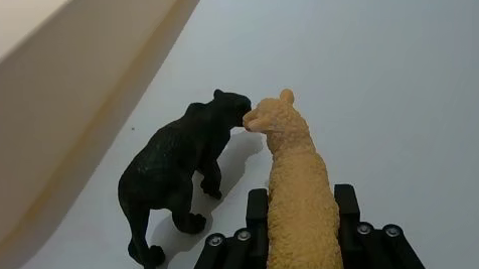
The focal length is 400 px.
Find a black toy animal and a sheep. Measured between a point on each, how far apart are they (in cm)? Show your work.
Black toy animal: at (155, 181), depth ≈ 16.1 cm
Sheep: at (305, 255), depth ≈ 14.2 cm
Difference across the image ≈ 6.5 cm
Depth difference = 16.1 - 14.2 = 1.9 cm
Total distance = √(difference across the image² + depth difference²) = √(6.5² + 1.9²) = 6.8 cm
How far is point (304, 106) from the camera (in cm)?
26.6
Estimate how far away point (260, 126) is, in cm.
17.6
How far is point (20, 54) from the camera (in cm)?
17.0
